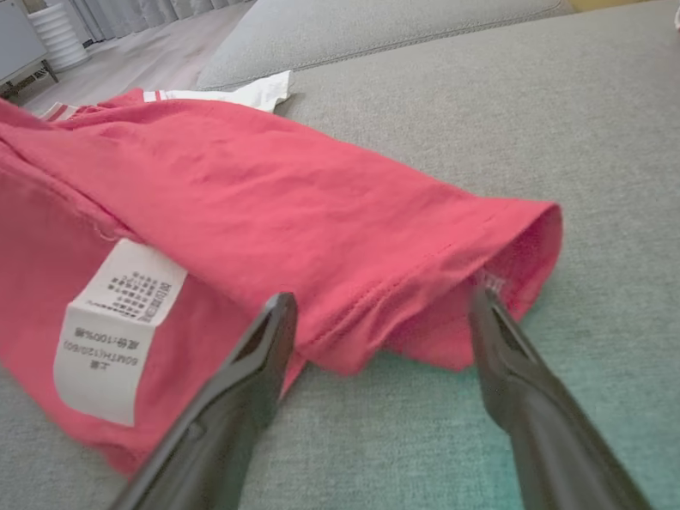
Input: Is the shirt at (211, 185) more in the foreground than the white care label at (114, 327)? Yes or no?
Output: no
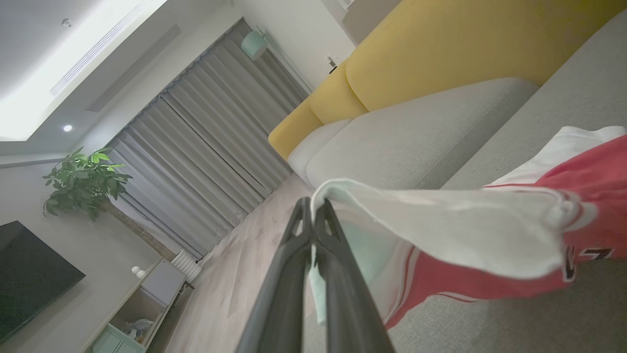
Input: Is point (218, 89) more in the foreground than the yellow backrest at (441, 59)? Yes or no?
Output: no
